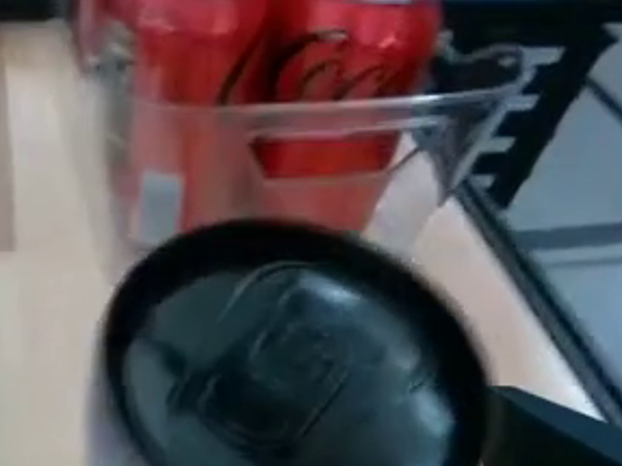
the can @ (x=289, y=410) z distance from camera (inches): 4
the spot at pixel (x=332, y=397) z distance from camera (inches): 4
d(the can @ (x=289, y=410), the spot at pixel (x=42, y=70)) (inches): 15
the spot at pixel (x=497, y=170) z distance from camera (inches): 28
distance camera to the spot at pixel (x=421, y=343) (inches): 4
